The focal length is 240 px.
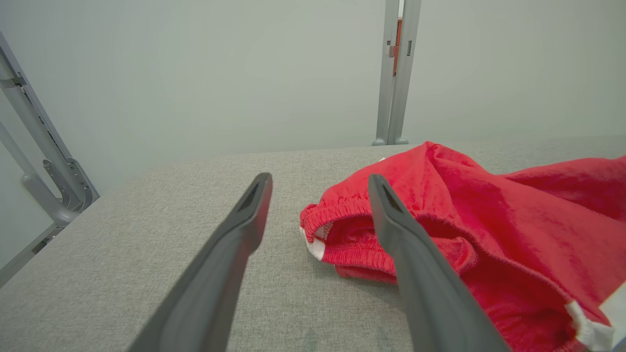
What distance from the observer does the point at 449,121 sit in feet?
2.233

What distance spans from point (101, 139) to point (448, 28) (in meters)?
1.007

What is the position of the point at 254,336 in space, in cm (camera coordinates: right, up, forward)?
(-4.0, -11.6, 16.3)

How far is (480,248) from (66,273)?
0.363 meters

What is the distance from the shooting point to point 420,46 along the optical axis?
0.578 metres

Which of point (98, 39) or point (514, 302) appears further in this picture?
point (98, 39)

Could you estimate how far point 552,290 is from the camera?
12.9 centimetres

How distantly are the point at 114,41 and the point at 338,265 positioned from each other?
2.450 ft

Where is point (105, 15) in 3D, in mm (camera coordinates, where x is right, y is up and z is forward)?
(-486, 364, 536)

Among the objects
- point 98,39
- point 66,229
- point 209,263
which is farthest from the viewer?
point 98,39

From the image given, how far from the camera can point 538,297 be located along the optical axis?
5.53 inches

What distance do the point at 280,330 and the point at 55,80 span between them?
88.1 centimetres

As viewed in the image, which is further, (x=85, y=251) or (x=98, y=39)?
(x=98, y=39)

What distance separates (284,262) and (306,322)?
5.3cm

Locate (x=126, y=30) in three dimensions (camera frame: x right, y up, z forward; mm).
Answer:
(-446, 335, 555)

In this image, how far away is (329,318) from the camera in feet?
0.555

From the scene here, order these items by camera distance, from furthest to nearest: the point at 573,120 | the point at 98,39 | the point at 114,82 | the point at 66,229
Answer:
the point at 573,120 > the point at 114,82 > the point at 98,39 > the point at 66,229

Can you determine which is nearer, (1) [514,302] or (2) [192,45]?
(1) [514,302]

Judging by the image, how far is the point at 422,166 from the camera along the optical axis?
8.16 inches

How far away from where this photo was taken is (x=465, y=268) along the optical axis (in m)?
0.148

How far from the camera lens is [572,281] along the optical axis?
0.147 meters

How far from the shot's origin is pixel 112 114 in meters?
0.666

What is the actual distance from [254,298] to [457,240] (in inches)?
5.99
